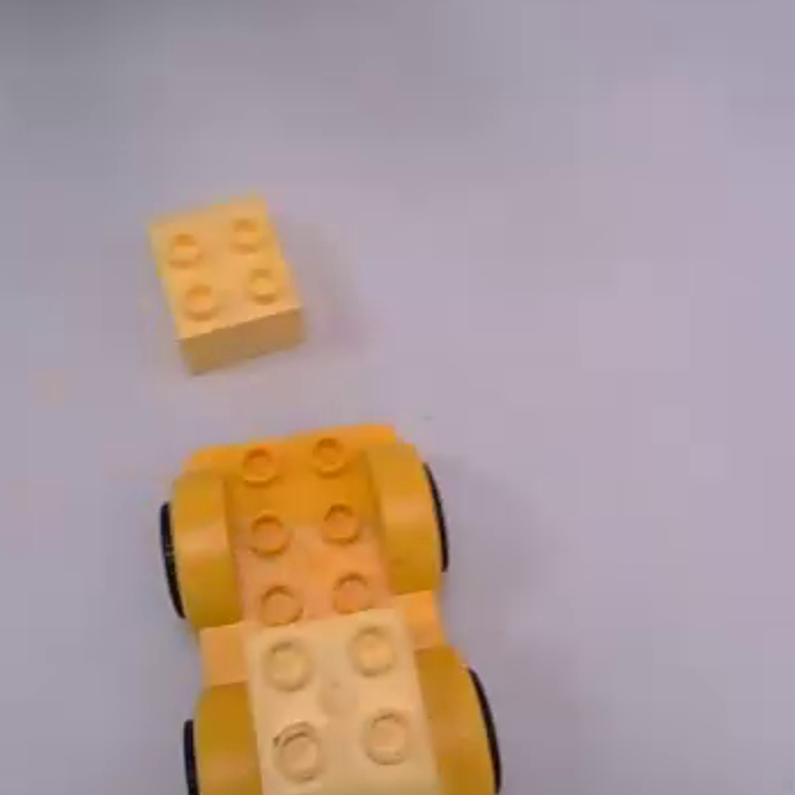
Find a pale yellow block. Give the pixel, then the depth in millimetres. Answer: (348,754), 160 mm
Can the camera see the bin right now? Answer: No
Give the pixel coordinates of a loose block. Answer: (226,283)
